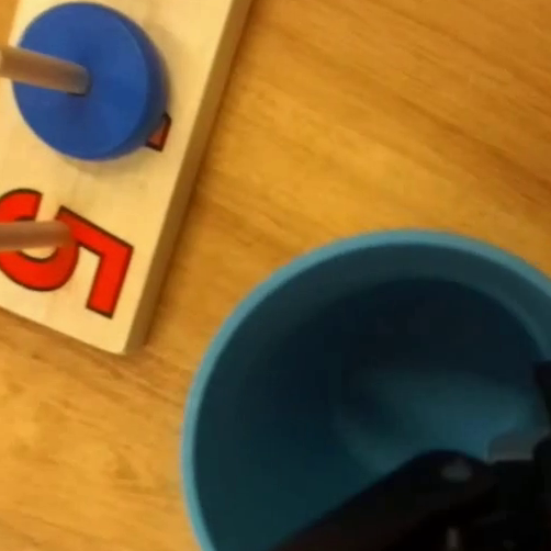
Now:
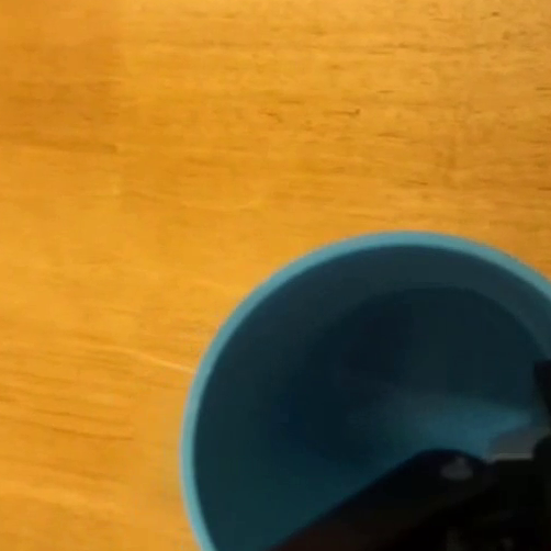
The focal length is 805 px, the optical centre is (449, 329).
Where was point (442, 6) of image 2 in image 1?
out of view
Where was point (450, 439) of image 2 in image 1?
moved
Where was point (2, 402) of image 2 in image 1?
out of view
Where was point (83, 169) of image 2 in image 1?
out of view
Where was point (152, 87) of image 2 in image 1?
out of view
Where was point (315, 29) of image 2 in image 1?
out of view
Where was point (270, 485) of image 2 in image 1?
moved
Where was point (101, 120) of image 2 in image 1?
out of view
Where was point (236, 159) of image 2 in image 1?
out of view
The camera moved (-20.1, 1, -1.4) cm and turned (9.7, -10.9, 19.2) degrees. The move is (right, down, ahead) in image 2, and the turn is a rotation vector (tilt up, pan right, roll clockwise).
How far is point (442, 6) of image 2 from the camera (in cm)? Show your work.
Same point in image 1: out of view, so can't triangulate
Estimated depth: about 28.9 cm
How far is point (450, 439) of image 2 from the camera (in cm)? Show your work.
Same point in image 1: it moved, so can't triangulate
Estimated depth: about 20.6 cm
